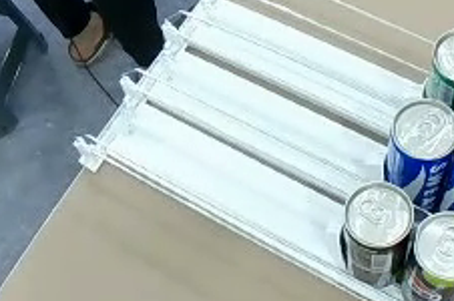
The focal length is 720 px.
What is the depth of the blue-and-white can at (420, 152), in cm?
54.0
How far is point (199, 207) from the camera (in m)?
0.667
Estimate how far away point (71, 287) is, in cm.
65.2
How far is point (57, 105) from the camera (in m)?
1.788
